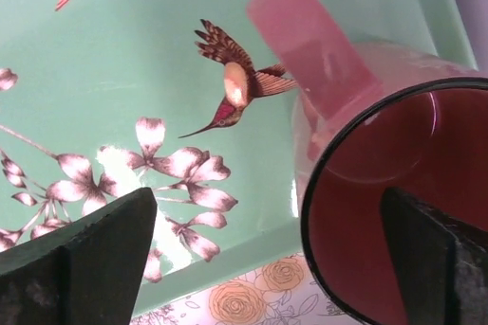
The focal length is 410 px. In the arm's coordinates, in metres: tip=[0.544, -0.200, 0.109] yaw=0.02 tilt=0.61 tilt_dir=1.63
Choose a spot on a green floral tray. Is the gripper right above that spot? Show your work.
Green floral tray: pixel (46, 104)
Going straight down, the gripper lands at: (274, 135)
Error right in the picture ≈ -0.130 m
Error up in the picture ≈ 0.019 m
Picture right, in the arm's axes = (cos(yaw), sin(yaw)) = (cos(0.02), sin(0.02)) = (1.000, 0.020)
Picture up, in the arm's axes = (-sin(yaw), cos(yaw)) = (-0.020, 1.000)
Move = error right × picture right + error up × picture up = -0.130 × (1.000, 0.020) + 0.019 × (-0.020, 1.000) = (-0.130, 0.016) m
New position = tip + move = (0.544, -0.200) + (-0.130, 0.016) = (0.414, -0.184) m
Distance to move = √((-0.130)² + 0.016²) = 0.131 m
Lined up (within 0.02 m)? 0.131 ≥ 0.02, so no
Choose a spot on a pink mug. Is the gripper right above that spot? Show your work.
Pink mug: pixel (412, 125)
Going straight down, the gripper lands at: (274, 135)
Error right in the picture ≈ 0.073 m
Error up in the picture ≈ 0.010 m
Picture right, in the arm's axes = (cos(yaw), sin(yaw)) = (cos(0.02), sin(0.02)) = (1.000, 0.020)
Picture up, in the arm's axes = (-sin(yaw), cos(yaw)) = (-0.020, 1.000)
Move = error right × picture right + error up × picture up = 0.073 × (1.000, 0.020) + 0.010 × (-0.020, 1.000) = (0.073, 0.011) m
New position = tip + move = (0.544, -0.200) + (0.073, 0.011) = (0.617, -0.189) m
Distance to move = √(0.073² + 0.011²) = 0.074 m
Lined up (within 0.02 m)? 0.074 ≥ 0.02, so no
